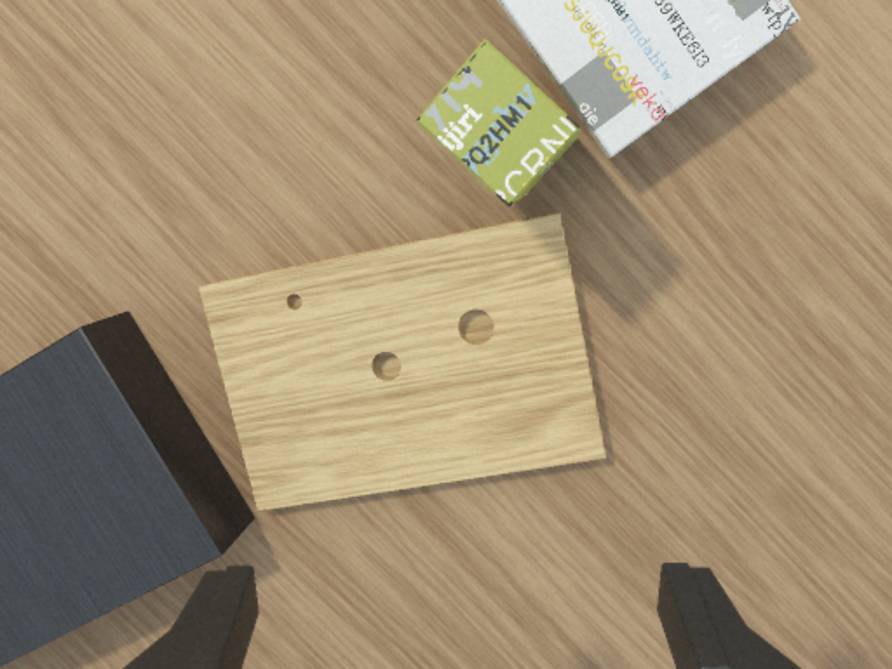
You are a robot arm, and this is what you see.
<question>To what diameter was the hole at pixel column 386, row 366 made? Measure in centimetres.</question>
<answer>1.2cm</answer>
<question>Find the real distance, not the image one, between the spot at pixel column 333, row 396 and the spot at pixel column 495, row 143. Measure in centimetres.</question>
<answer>15.1cm</answer>
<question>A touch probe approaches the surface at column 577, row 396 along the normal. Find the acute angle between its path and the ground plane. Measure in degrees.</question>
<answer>90°</answer>
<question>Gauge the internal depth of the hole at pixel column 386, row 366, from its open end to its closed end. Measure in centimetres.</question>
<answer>0.8cm</answer>
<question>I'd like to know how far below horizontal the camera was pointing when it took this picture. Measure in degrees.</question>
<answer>76°</answer>
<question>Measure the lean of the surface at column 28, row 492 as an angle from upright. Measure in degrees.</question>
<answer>90°</answer>
